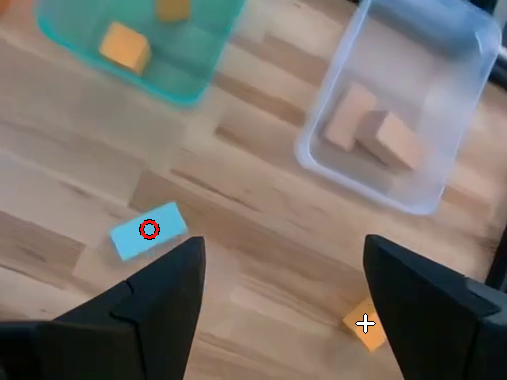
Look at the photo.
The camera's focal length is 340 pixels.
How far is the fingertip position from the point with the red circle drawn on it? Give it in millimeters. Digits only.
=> 219
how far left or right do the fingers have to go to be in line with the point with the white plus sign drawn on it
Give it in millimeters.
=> right by 91
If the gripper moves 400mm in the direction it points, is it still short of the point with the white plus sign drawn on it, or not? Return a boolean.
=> False
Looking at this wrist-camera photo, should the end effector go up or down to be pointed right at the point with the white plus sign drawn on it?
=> down
